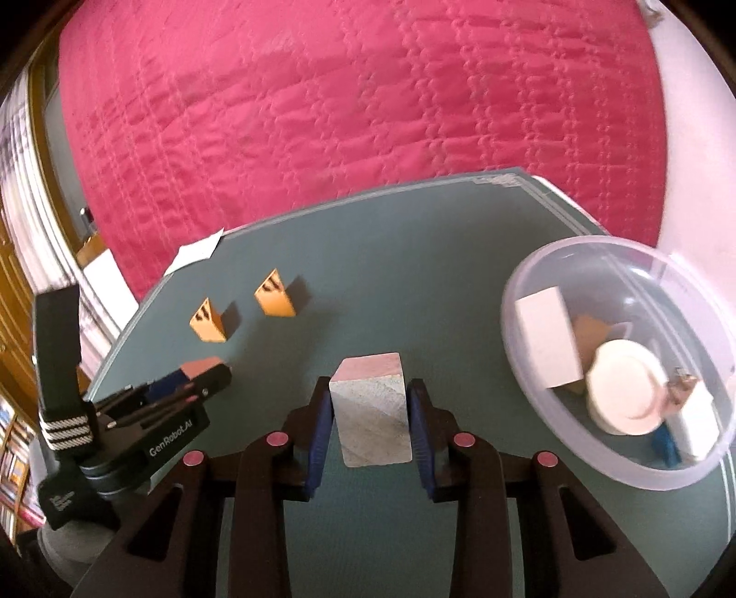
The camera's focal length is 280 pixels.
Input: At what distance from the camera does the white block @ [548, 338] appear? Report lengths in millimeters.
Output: Around 145 millimeters.
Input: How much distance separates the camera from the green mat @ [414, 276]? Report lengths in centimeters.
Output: Around 27.6 centimeters.
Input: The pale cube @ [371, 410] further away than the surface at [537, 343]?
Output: No.
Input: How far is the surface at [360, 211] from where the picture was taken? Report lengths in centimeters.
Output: Around 43.8 centimeters.
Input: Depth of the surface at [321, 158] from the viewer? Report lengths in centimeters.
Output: Around 49.0 centimeters.
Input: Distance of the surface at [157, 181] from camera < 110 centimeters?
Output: Yes.
